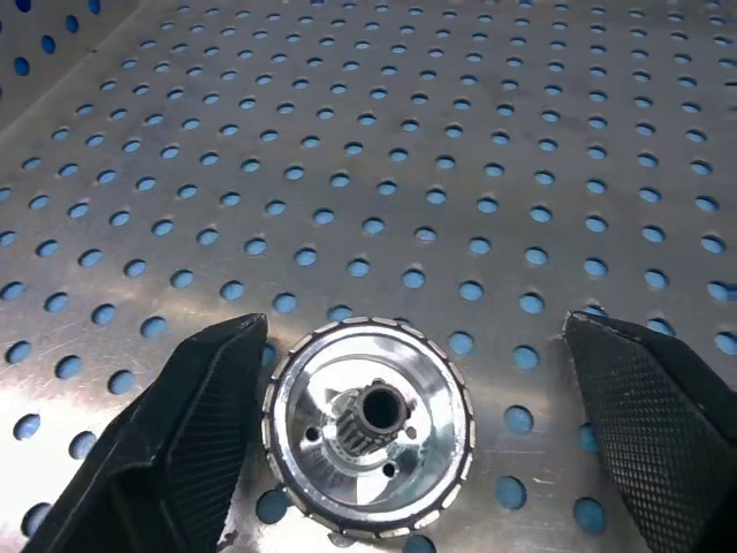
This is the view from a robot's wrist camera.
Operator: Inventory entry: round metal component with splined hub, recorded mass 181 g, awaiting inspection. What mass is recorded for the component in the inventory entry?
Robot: 181 g
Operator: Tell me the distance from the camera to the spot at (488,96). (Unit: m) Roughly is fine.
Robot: about 0.17 m
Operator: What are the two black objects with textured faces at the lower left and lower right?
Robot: Gripper fingers
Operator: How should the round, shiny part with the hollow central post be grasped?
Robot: Gently, by opposite sides of its outer rim
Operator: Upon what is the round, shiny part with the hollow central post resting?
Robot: A perforated metal surface
